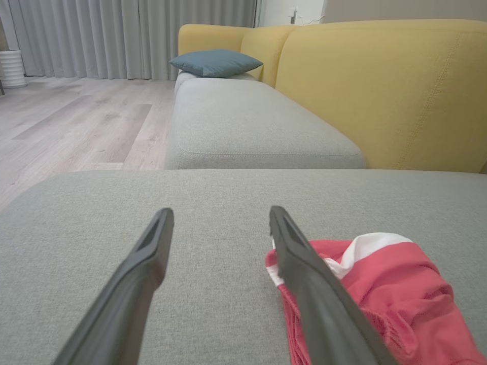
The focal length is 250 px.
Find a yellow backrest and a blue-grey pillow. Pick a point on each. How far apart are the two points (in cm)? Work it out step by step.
Yellow backrest: at (417, 84), depth ≈ 58.1 cm
Blue-grey pillow: at (214, 62), depth ≈ 157.3 cm
Gap across the image ≈ 77.0 cm
Depth gap = 157.3 - 58.1 = 99.2 cm
Distance = √(gap across the image² + depth gap²) = √(77.0² + 99.2²) = 125.6 cm
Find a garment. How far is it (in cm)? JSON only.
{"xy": [396, 287], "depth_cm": 20.3}
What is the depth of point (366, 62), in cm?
75.4
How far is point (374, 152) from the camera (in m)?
0.71
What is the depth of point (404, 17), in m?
0.96
